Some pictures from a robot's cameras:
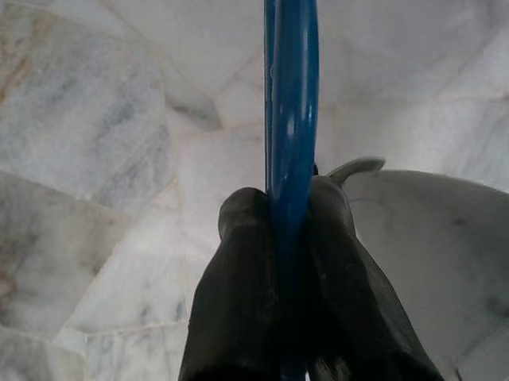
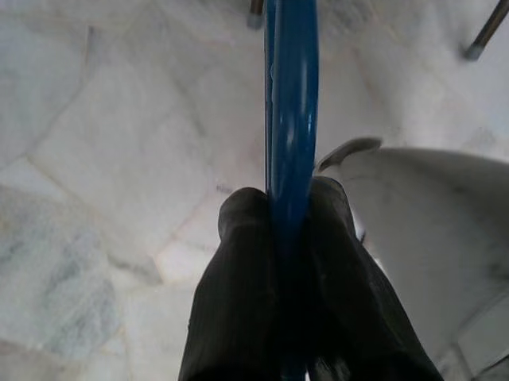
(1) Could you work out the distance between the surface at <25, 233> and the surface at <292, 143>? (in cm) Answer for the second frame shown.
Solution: 77.2
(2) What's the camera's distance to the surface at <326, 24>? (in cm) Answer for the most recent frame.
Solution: 55.4
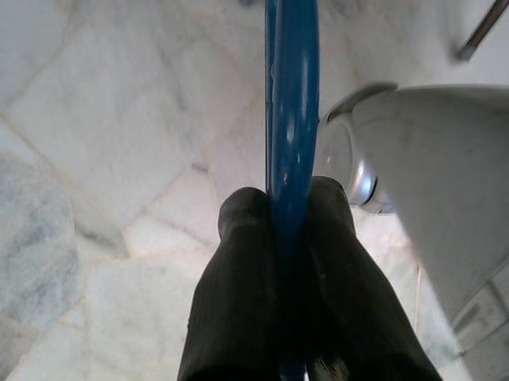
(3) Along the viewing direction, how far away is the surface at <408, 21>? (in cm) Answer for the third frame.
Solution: 55.3
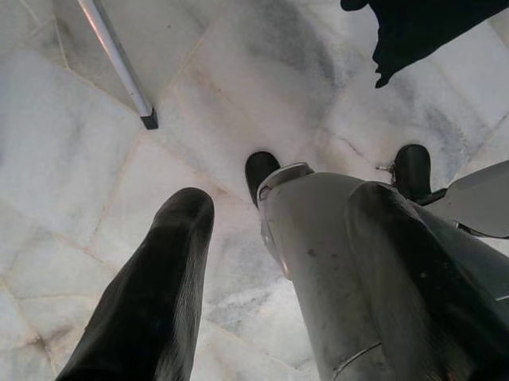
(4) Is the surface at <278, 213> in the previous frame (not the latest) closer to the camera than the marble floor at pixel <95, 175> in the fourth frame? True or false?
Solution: true
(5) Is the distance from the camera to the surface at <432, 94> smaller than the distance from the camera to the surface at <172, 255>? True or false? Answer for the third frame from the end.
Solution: true
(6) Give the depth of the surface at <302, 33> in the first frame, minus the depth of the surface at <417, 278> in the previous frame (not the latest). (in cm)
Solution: -58.6
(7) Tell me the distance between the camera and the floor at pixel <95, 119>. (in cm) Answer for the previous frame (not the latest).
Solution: 59.6
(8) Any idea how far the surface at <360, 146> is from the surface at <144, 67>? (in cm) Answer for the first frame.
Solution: 43.9
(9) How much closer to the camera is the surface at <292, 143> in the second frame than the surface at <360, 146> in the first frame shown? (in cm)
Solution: 53.7
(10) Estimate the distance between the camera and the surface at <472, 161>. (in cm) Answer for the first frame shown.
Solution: 61.4
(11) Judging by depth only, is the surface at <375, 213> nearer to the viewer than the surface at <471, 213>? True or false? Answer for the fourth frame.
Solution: true
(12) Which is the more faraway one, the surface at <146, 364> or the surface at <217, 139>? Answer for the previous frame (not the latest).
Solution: surface at <146, 364>
